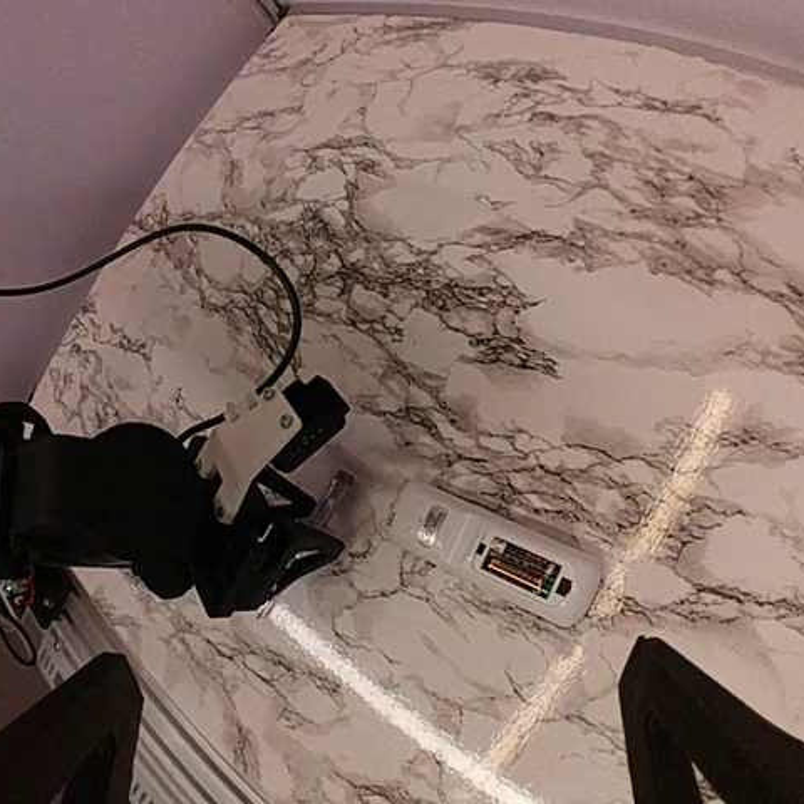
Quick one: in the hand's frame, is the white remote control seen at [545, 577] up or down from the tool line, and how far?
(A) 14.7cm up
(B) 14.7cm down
(B) 14.7cm down
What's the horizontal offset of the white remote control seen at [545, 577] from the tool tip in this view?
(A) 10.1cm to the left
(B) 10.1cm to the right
(B) 10.1cm to the right
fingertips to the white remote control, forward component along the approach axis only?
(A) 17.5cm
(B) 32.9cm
(A) 17.5cm
